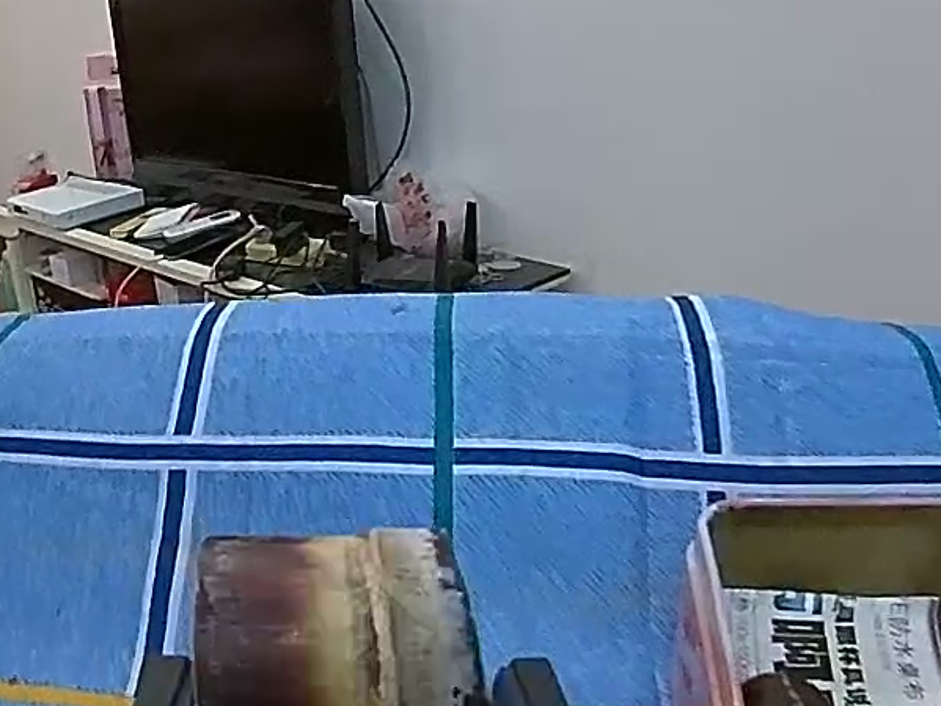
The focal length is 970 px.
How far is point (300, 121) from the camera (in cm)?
173.3
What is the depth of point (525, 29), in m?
1.447
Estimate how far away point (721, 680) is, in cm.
17.7
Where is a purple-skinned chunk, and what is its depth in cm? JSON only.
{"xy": [332, 691], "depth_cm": 10.7}
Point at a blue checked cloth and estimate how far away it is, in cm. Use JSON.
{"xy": [16, 580], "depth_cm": 27.6}
